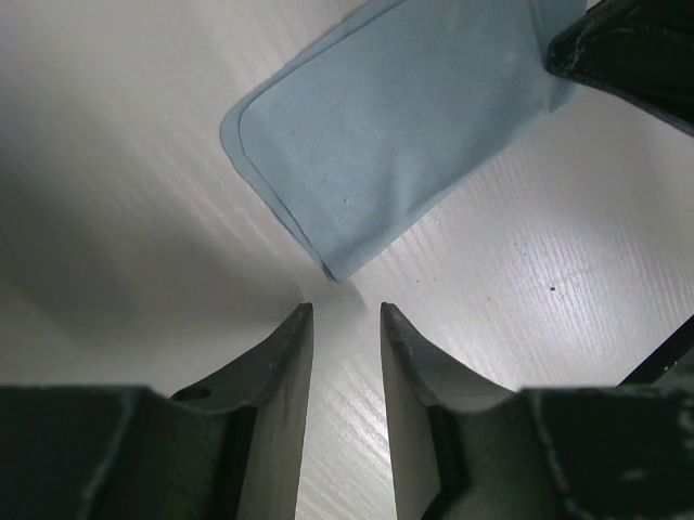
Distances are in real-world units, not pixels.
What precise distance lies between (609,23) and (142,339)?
0.579 ft

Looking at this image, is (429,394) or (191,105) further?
(191,105)

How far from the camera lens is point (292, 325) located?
0.12m

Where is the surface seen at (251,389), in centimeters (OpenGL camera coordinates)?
(-1.8, -2.3, -7.7)

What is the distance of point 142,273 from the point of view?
0.417 ft

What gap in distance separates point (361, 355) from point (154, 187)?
95mm

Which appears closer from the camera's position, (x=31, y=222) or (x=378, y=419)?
(x=31, y=222)

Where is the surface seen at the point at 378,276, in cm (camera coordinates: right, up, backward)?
(1.1, -0.5, -15.9)

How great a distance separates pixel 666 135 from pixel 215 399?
0.23 metres

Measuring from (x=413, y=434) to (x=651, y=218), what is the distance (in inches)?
8.00

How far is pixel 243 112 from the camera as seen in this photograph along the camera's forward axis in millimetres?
125

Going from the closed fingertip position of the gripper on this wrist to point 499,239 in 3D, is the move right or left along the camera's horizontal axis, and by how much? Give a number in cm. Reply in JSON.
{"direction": "right", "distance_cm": 6.4}

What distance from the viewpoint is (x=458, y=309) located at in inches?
7.00

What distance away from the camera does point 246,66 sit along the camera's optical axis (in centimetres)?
12.3

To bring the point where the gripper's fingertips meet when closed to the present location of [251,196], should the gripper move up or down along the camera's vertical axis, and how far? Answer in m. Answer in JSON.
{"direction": "up", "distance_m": 0.039}

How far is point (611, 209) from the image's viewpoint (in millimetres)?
196

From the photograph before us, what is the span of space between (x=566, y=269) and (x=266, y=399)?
0.561ft

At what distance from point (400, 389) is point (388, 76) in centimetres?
10.3

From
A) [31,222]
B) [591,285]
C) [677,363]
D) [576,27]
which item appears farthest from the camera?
[677,363]

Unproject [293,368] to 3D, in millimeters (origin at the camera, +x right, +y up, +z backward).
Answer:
(-13, -24, -97)

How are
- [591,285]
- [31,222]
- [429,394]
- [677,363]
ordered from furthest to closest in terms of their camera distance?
[677,363] > [591,285] > [31,222] > [429,394]

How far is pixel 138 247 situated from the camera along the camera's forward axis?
125mm

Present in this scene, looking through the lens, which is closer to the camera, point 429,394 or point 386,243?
point 429,394

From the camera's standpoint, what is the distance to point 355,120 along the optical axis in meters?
0.14

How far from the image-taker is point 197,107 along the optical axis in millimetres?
121

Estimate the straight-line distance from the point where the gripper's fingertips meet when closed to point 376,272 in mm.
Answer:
20

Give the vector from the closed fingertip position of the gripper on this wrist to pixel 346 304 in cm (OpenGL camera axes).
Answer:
(0.0, 0.2, -0.8)
